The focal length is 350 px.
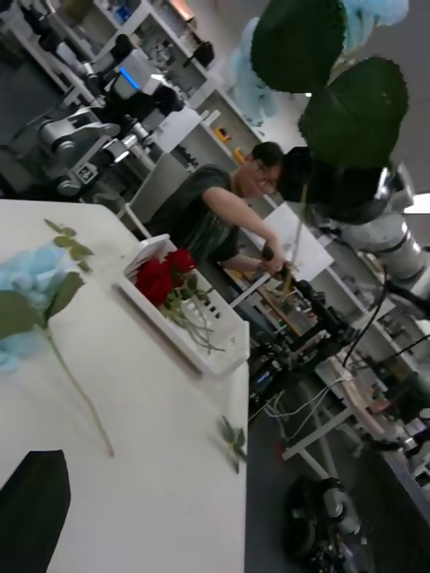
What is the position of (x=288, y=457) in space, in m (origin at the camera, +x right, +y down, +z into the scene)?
(0.592, 1.340, 2.727)

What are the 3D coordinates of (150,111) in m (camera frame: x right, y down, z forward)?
(-0.366, -1.037, 2.063)

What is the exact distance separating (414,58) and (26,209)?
348.4 centimetres

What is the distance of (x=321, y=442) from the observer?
334.1 cm

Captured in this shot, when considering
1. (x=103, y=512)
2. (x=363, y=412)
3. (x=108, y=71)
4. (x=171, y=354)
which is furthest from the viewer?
(x=363, y=412)

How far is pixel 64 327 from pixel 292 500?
90.07 inches

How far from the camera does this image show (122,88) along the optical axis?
2.010 metres

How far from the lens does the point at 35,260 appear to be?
0.404m

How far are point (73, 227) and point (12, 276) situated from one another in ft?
1.616

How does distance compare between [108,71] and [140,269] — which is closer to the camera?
[140,269]

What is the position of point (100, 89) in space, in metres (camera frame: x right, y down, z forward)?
(-0.685, -1.209, 2.125)

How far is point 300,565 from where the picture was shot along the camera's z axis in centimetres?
193.0

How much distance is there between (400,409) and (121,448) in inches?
125.79

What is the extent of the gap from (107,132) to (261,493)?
93.24 inches

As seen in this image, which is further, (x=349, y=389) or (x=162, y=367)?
(x=349, y=389)

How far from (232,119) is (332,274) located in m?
2.839

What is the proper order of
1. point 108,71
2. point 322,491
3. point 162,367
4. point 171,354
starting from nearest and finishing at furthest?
point 162,367
point 171,354
point 108,71
point 322,491

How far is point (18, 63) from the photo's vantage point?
4.541 meters

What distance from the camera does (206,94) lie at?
5188mm

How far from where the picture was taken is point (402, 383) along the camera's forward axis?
3.149 m

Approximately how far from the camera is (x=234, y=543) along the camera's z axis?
52.3 cm

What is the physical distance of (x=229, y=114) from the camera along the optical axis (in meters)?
5.217

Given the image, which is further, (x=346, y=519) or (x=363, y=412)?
(x=363, y=412)
